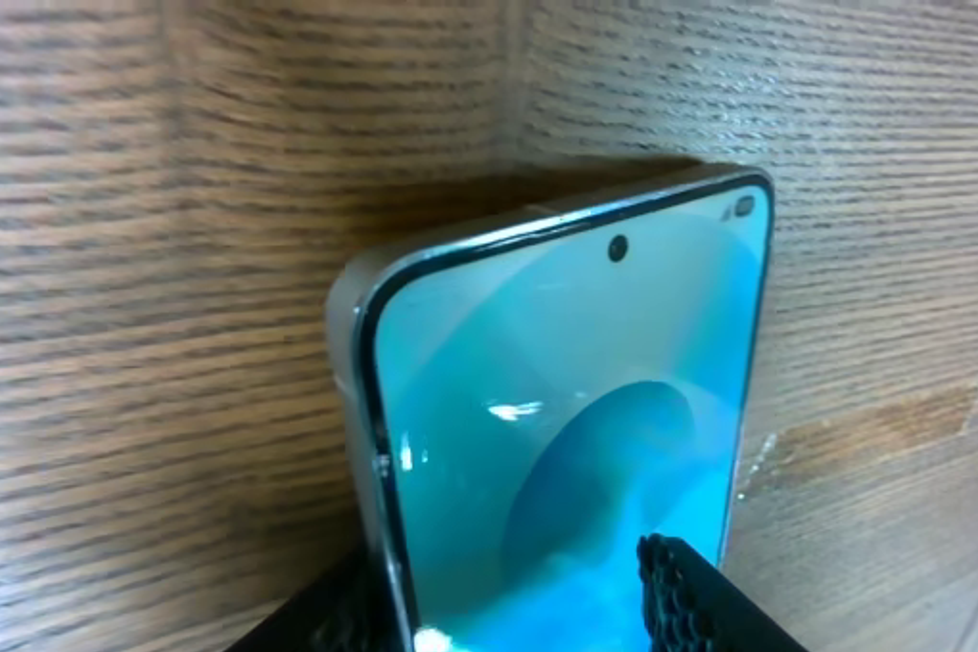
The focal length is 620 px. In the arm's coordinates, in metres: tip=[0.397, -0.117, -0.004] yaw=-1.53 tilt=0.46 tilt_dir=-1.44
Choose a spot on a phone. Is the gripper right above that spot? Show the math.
Phone: at (543, 328)
Spot straight below the gripper: (524, 566)
Offset right in the image ≈ 0.001 m
Offset up in the image ≈ 0.041 m
Image right, in the arm's axes = (cos(yaw), sin(yaw)) = (cos(-1.53), sin(-1.53)) = (0.041, -0.999)
Image up, in the arm's axes = (-sin(yaw), cos(yaw)) = (0.999, 0.041)
Move = offset right * image right + offset up * image up = 0.001 * (0.041, -0.999) + 0.041 * (0.999, 0.041) = (0.041, 0.001) m
Goal = tip + move = (0.397, -0.117) + (0.041, 0.001) = (0.438, -0.116) m
Length of the move = sqrt(0.041^2 + 0.001^2) = 0.041 m
Lined up (within 0.02 m)? 0.041 >= 0.02, so no
